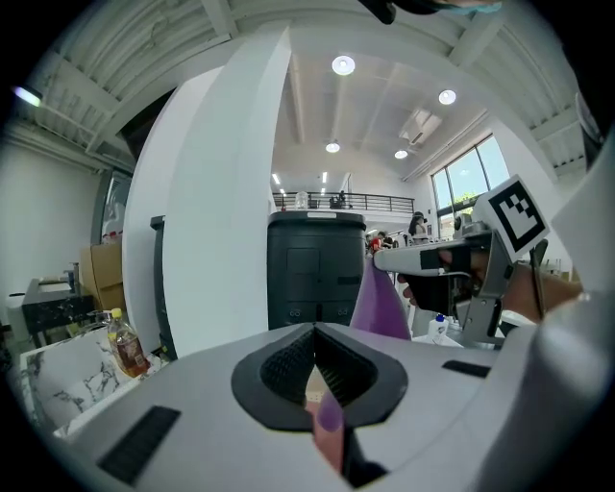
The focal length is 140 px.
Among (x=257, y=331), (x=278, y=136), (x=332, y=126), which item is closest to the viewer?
(x=257, y=331)

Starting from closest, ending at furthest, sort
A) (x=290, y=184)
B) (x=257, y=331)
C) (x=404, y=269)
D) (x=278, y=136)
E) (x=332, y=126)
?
(x=404, y=269)
(x=257, y=331)
(x=332, y=126)
(x=278, y=136)
(x=290, y=184)

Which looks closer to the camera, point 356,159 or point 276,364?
point 276,364

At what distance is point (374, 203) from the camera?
18.361ft

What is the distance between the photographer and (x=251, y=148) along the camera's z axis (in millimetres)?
329

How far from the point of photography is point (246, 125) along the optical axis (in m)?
0.282

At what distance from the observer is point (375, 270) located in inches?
6.49

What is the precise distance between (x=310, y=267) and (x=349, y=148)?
20.655ft

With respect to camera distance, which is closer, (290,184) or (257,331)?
(257,331)

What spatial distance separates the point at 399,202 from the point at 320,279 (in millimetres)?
6500

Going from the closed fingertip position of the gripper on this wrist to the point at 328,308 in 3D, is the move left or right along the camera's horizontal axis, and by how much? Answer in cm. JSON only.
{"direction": "right", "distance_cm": 8.0}

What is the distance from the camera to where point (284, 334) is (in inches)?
3.33

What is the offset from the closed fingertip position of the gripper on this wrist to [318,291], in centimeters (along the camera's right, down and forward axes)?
(3.3, 14.5, 55.0)

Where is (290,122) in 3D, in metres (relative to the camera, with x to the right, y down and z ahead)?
(-0.679, -4.542, 4.188)

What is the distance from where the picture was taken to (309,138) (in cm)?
488.1

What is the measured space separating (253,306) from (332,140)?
6.153 m

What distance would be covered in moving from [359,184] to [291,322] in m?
6.183

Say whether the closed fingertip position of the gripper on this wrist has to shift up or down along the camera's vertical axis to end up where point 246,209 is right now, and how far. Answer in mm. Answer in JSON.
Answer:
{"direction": "up", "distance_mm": 158}

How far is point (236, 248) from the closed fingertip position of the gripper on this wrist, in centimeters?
27.9

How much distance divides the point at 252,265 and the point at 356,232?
52.0 cm

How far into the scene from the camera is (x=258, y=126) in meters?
0.339

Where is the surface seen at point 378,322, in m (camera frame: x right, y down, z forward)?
(0.076, 0.082, 0.143)

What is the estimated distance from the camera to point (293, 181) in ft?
19.471

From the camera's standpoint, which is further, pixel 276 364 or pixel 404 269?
pixel 404 269

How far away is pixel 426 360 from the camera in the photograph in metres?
0.046

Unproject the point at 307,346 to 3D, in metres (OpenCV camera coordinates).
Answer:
(-0.001, 0.068, 0.090)

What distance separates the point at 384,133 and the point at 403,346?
635.3 centimetres
